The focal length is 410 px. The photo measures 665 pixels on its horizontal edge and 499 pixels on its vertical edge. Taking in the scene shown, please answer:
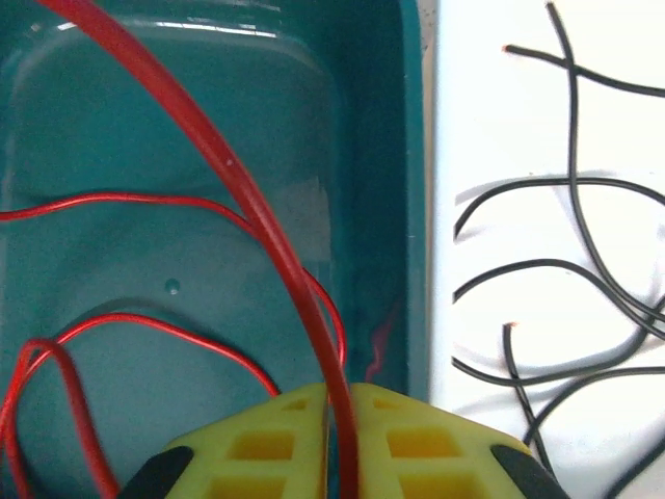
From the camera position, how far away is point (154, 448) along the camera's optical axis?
0.157 meters

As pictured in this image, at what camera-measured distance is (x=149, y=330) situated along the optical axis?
16.0 centimetres

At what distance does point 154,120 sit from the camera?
0.166 meters

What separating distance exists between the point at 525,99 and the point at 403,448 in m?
0.169

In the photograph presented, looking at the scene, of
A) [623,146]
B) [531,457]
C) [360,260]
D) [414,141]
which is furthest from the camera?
[623,146]

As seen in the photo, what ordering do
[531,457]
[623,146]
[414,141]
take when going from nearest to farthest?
[531,457] → [414,141] → [623,146]

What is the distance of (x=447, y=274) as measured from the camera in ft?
0.564

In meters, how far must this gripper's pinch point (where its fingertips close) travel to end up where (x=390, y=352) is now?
0.036

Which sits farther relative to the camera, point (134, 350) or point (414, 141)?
point (134, 350)

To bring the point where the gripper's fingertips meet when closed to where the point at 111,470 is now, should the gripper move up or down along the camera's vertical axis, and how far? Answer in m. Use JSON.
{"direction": "down", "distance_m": 0.049}

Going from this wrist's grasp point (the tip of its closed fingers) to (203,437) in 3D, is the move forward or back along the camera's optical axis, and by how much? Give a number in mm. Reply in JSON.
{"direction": "back", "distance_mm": 25}

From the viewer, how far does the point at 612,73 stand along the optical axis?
0.611 ft

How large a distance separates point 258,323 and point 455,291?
8.4 cm

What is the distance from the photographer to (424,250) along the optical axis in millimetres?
111

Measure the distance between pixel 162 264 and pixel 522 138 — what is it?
164mm

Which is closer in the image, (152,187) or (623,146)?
(152,187)

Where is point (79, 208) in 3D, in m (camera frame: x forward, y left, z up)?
(0.161, 0.101, 0.018)

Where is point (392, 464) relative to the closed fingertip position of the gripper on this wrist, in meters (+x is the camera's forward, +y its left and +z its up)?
(-0.033, -0.007, 0.003)

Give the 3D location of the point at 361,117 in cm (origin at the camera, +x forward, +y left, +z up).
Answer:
(15.8, -1.1, 5.3)

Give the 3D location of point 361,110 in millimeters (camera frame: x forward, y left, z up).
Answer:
(157, -10, 55)

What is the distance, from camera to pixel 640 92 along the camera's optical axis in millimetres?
186

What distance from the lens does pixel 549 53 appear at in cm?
18.3

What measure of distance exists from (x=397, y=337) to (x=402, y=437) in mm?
49

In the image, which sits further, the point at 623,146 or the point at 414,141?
the point at 623,146

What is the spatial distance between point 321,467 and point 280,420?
14 millimetres

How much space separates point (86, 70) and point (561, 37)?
20.6cm

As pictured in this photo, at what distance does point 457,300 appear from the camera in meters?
0.173
